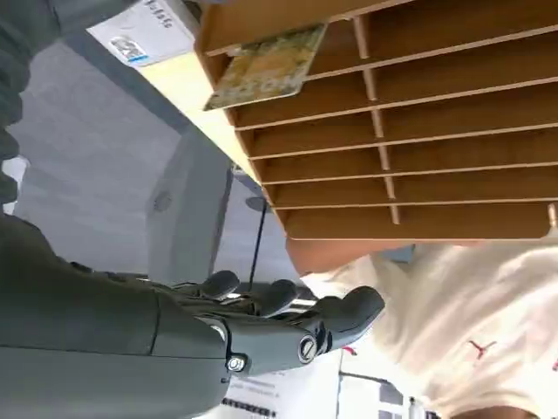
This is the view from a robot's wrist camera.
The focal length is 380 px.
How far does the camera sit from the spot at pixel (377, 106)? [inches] Approximately 8.2 inches.
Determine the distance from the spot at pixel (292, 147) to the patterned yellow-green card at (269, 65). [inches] Approximately 3.1 inches.
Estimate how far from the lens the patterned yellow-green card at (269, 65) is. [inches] Approximately 7.2 inches.
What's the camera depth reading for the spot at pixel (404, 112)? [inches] Approximately 9.0 inches.
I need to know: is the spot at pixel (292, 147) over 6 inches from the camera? Yes.
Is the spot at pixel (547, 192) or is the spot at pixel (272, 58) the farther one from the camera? The spot at pixel (547, 192).
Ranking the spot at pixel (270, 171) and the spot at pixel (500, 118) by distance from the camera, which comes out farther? The spot at pixel (270, 171).
